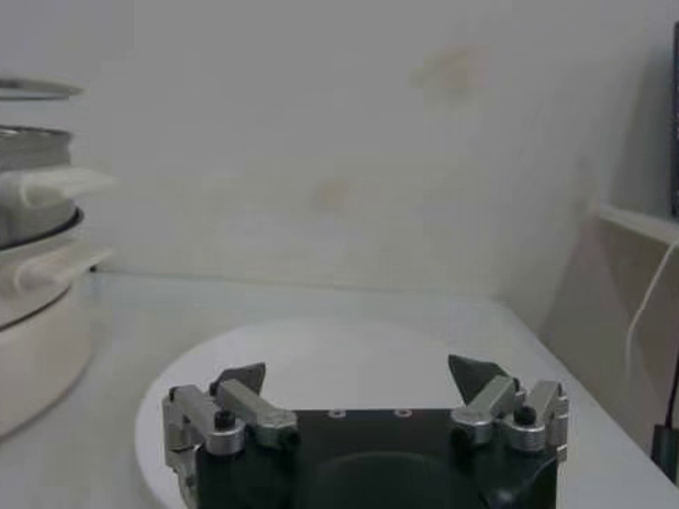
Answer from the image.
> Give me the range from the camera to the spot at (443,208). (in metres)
around 0.689 m
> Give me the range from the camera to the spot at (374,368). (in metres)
around 0.471 m
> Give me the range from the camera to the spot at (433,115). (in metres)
around 0.649 m
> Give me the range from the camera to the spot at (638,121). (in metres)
around 0.671 m
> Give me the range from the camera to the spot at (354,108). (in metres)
around 0.640 m
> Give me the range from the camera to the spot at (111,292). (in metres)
around 0.622 m
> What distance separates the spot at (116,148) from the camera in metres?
around 0.642 m
